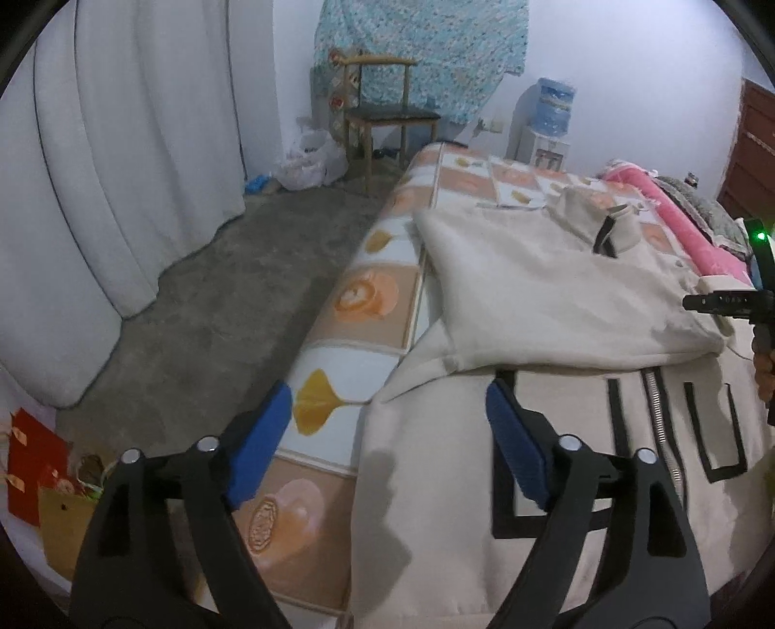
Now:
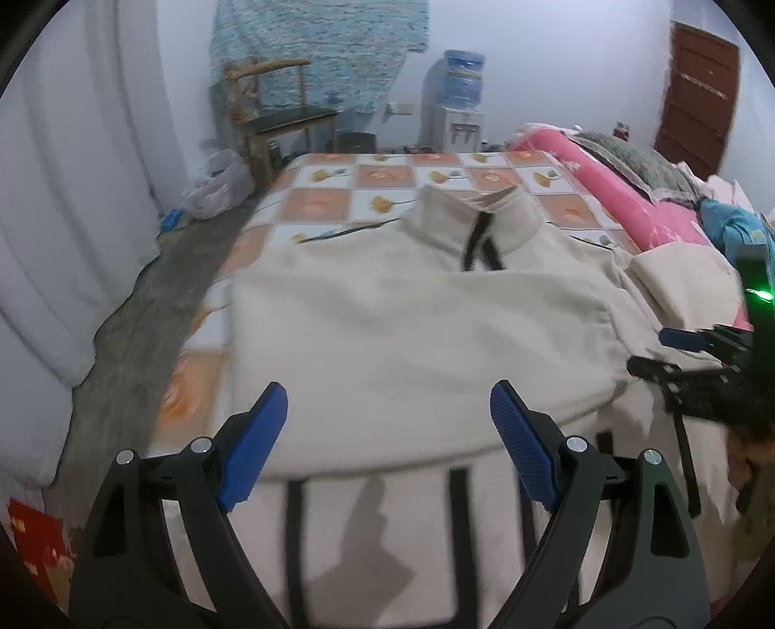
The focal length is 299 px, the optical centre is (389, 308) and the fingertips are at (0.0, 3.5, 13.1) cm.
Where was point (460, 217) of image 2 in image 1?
[594, 216]
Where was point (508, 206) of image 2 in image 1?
[623, 217]
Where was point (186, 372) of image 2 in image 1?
[374, 279]
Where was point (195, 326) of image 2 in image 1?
[371, 249]
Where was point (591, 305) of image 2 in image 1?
[677, 298]
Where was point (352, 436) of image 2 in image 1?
[548, 340]
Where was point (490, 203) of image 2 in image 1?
[613, 212]
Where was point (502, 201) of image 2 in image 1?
[619, 212]
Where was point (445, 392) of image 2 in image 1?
[599, 326]
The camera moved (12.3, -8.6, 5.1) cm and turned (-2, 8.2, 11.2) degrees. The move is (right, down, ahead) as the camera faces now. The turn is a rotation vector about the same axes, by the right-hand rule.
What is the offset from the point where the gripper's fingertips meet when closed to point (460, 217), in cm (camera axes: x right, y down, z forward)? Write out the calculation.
In image 1: (594, 216)
Lens distortion: too large to triangulate
Estimated depth ≈ 29.5 cm
Right of the camera ≈ 7.5 cm
Down from the camera ≈ -9.6 cm
Offset = (right, down, depth) − fingertips = (7.5, -9.6, 29.5) − (0.0, 3.5, 13.1) = (7.5, -13.1, 16.4) cm
Between the fingers? no
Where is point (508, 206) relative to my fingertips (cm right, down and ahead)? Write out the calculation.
In image 1: (623, 217)
Lens distortion: too large to triangulate
Estimated depth ≈ 30.0 cm
Right of the camera ≈ 13.3 cm
Down from the camera ≈ -11.4 cm
Offset = (right, down, depth) − fingertips = (13.3, -11.4, 30.0) − (0.0, 3.5, 13.1) = (13.3, -14.9, 16.9) cm
Between the fingers? no
